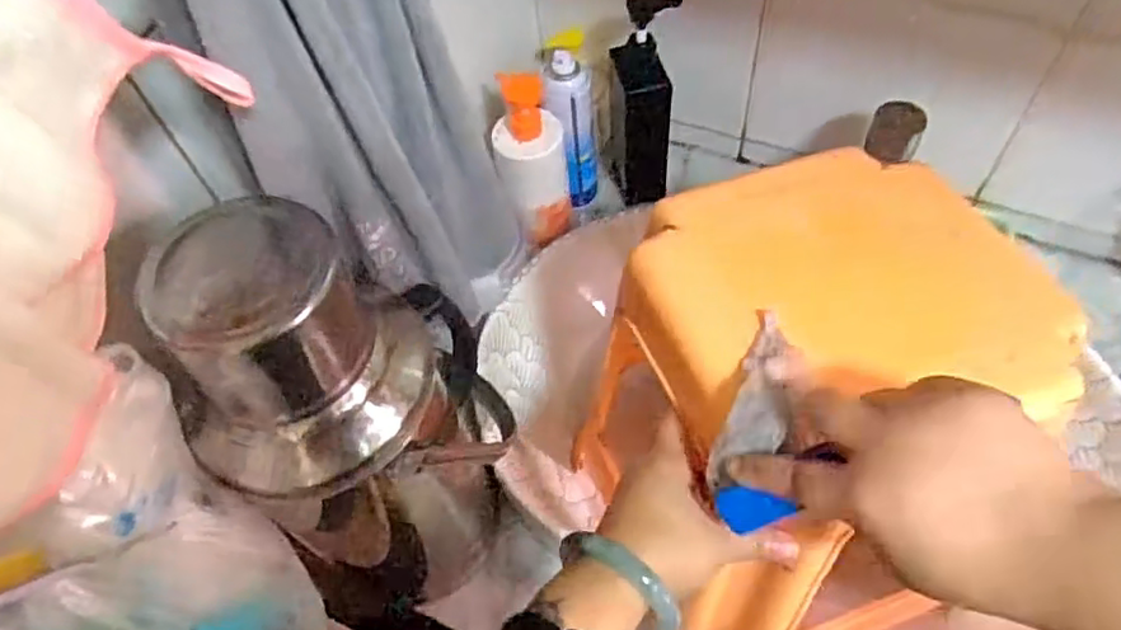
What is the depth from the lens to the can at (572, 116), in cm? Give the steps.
Edges: (562, 48), (579, 208)
True size across the line of sight ≈ 17.0 cm
Apparent size = √((579 - 562)² + (208 - 48)²) = 161 px
Focal length ≈ 780 px
Depth = focal length × true size / apparent size = 780 × 17.0 / 161 = 82.4 cm
